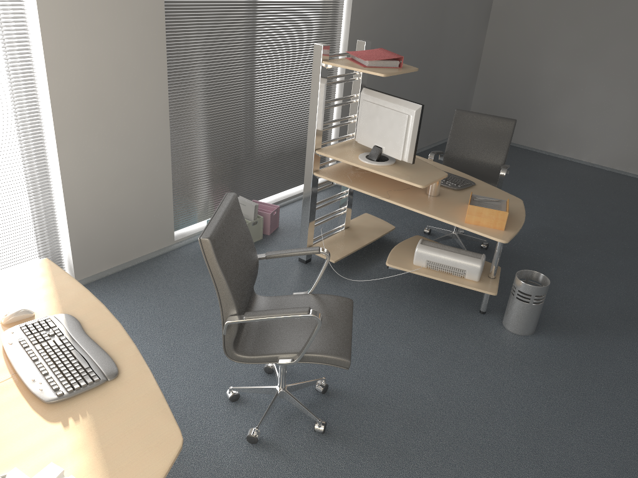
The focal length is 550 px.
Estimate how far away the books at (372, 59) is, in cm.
352.3
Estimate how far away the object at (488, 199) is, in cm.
339.9
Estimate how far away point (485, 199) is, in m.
3.38
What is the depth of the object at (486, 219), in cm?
333.2
